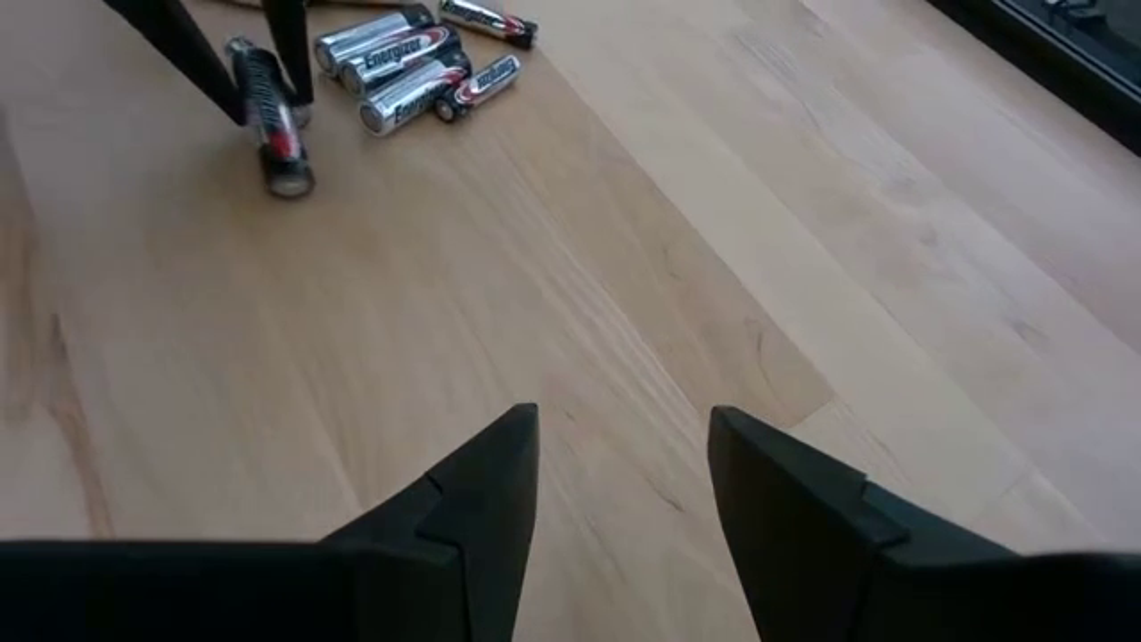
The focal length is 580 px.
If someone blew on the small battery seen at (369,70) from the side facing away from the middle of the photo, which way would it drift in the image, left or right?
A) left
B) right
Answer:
B
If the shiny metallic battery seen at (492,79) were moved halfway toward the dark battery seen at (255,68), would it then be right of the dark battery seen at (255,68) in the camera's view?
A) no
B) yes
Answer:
B
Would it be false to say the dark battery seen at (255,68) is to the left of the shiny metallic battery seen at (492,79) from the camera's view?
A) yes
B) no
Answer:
B
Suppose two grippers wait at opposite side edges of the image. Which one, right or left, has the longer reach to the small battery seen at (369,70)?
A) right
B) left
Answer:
A
